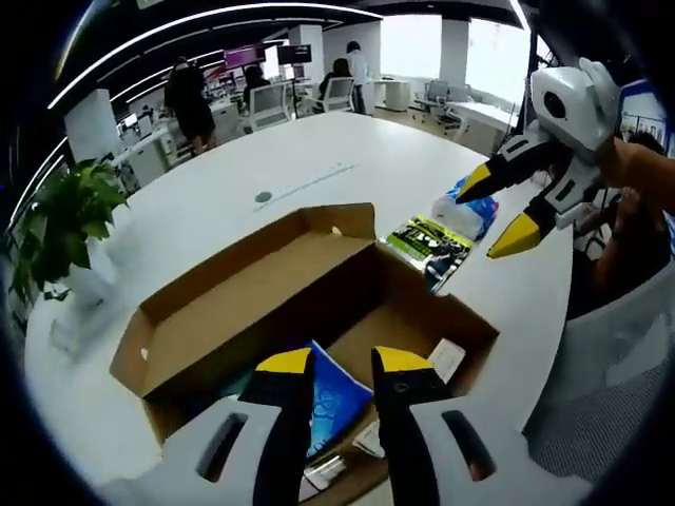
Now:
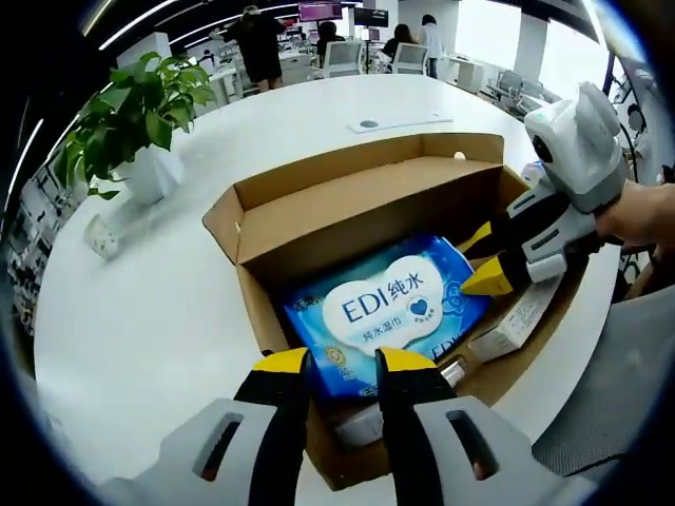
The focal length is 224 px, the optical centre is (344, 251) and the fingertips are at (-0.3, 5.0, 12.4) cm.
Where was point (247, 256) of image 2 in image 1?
[150, 388]
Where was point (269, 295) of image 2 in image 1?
[180, 410]
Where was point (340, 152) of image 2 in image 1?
[227, 250]
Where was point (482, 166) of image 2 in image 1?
[356, 245]
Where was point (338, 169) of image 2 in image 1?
[233, 264]
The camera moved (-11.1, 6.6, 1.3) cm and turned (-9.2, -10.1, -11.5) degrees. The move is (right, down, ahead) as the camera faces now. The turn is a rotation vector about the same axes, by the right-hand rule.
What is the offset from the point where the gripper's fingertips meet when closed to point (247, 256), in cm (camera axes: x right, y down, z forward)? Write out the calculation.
In image 1: (150, 388)
Lens distortion: too large to triangulate
Estimated depth ≈ 14.5 cm
Right of the camera ≈ -6.8 cm
Down from the camera ≈ 0.3 cm
Offset = (right, down, depth) − fingertips = (-6.8, 0.3, 14.5) − (-0.3, 5.0, 12.4) = (-6.5, -4.7, 2.1) cm
Between the fingers? no
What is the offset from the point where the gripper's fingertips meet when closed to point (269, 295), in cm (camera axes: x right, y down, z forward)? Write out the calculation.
In image 1: (180, 410)
Lens distortion: too large to triangulate
Estimated depth ≈ 17.2 cm
Right of the camera ≈ -6.1 cm
Down from the camera ≈ 3.6 cm
Offset = (right, down, depth) − fingertips = (-6.1, 3.6, 17.2) − (-0.3, 5.0, 12.4) = (-5.8, -1.4, 4.8) cm
Between the fingers? no
